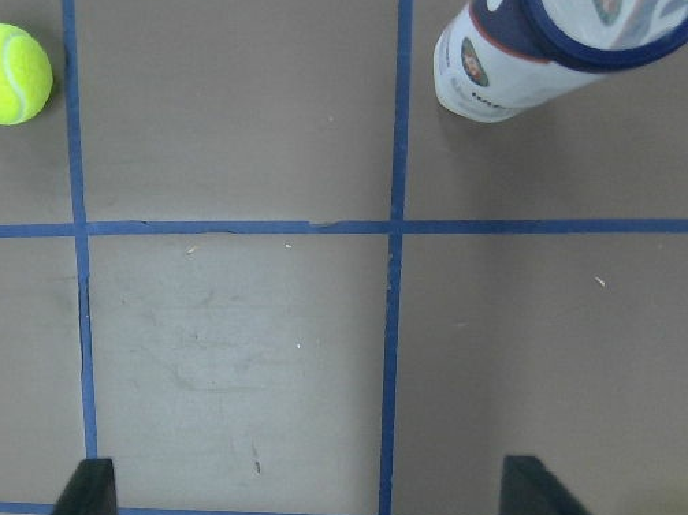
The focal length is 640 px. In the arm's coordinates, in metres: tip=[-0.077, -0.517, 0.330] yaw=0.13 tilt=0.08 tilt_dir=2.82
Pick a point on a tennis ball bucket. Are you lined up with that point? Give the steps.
Tennis ball bucket: at (519, 48)
Where the gripper would land: (318, 289)
Error right in the picture ≈ 0.086 m
Error up in the picture ≈ 0.127 m
Picture right, in the arm's axes = (cos(yaw), sin(yaw)) = (cos(0.13), sin(0.13)) = (0.992, 0.130)
Picture up, in the arm's axes = (-sin(yaw), cos(yaw)) = (-0.130, 0.992)
Move = error right × picture right + error up × picture up = 0.086 × (0.992, 0.130) + 0.127 × (-0.130, 0.992) = (0.069, 0.137) m
New position = tip + move = (-0.077, -0.517) + (0.069, 0.137) = (-0.008, -0.380) m
Length of the move = √(0.069² + 0.137²) = 0.153 m
Lined up (within 0.02 m)? 0.153 ≥ 0.02, so no
